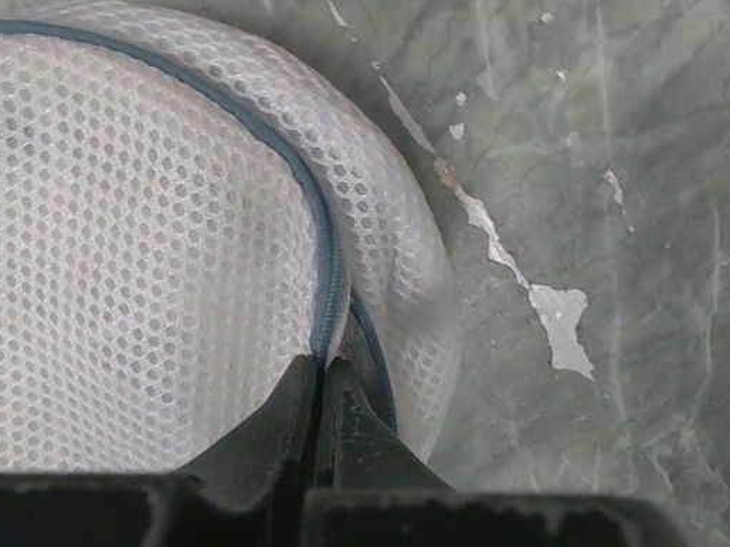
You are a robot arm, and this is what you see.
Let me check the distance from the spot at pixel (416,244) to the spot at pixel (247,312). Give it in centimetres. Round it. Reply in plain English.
Measured in 3D, the distance from the spot at pixel (416,244) to the spot at pixel (247,312) is 4 centimetres.

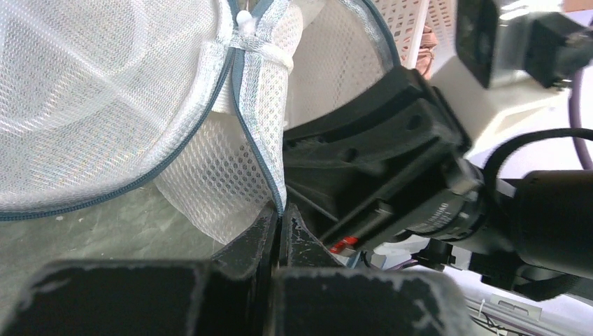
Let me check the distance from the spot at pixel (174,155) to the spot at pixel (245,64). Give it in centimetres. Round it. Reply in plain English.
Measured in 3D, the distance from the spot at pixel (174,155) to the spot at pixel (245,64) is 5 centimetres.

